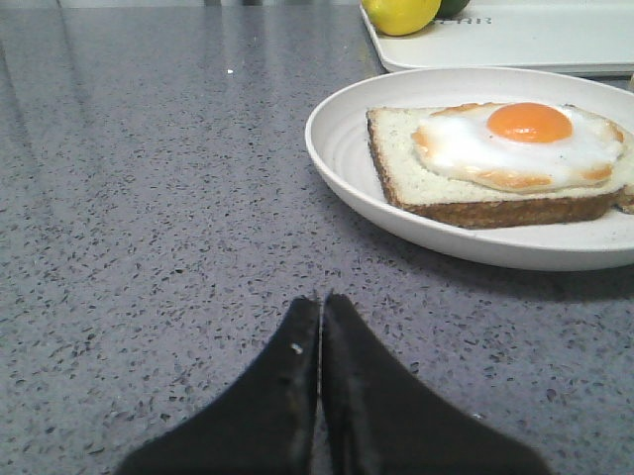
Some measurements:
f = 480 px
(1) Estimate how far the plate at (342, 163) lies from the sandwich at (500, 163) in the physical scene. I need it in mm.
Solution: About 84 millimetres.
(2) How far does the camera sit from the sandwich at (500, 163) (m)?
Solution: About 0.223 metres.
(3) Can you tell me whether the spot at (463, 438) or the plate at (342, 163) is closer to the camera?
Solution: The spot at (463, 438).
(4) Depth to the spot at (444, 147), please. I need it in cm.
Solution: About 23.7 centimetres.
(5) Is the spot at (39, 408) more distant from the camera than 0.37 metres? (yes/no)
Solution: No.
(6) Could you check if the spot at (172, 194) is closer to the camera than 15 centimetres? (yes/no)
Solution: No.
